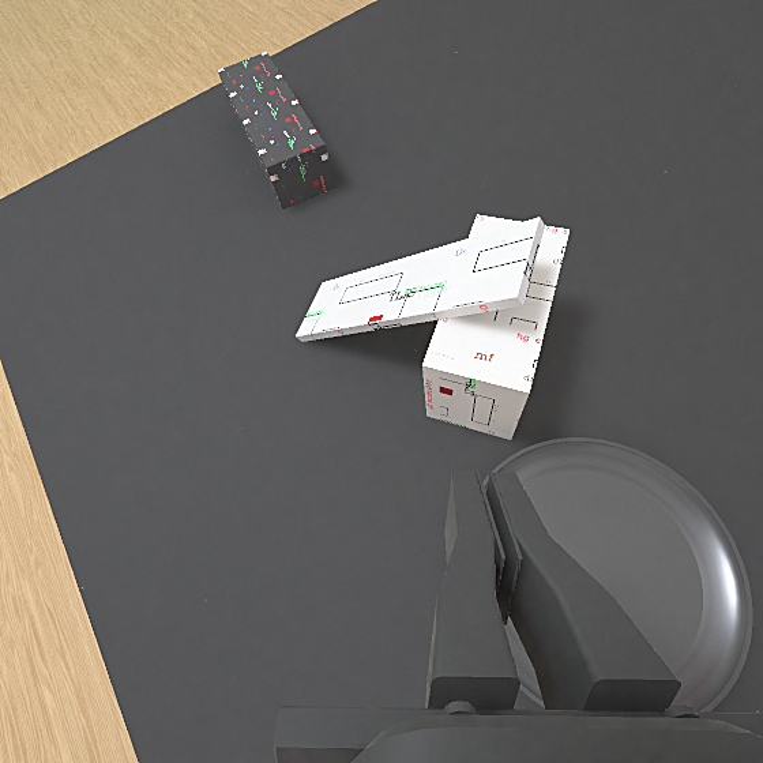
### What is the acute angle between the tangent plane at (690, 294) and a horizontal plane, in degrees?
0

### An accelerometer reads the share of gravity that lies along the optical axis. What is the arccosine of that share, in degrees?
28

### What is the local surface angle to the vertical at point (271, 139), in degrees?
90

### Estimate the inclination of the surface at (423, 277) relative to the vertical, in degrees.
57

